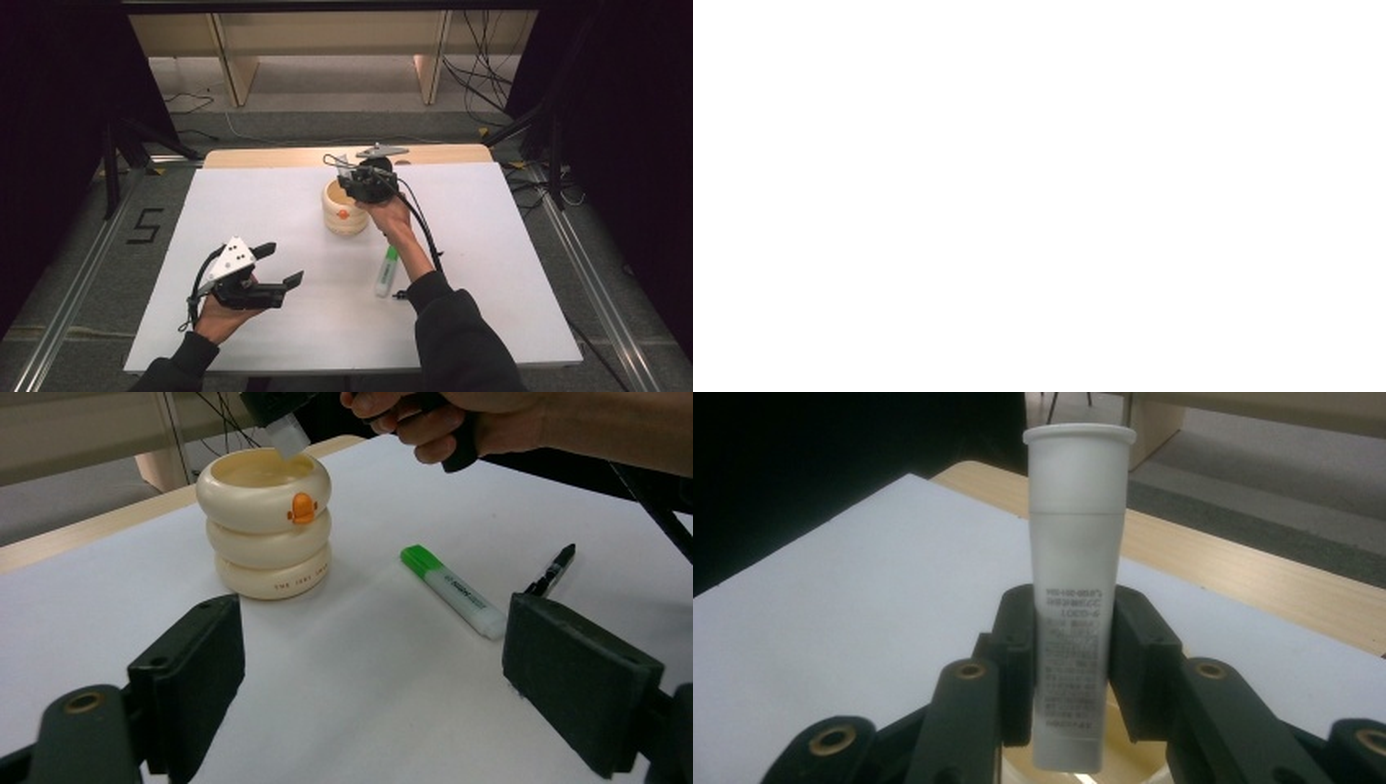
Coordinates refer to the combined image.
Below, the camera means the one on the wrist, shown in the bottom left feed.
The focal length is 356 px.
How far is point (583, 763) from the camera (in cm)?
20.3
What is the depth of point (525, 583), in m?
0.328
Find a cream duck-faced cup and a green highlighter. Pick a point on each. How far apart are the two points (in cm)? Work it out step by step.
Cream duck-faced cup: at (267, 521), depth ≈ 24.8 cm
Green highlighter: at (453, 590), depth ≈ 29.8 cm
Difference across the image ≈ 15.3 cm
Depth difference = 29.8 - 24.8 = 5.0 cm
Total distance = √(difference across the image² + depth difference²) = √(15.3² + 5.0²) = 16.1 cm
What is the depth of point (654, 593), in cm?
32.2
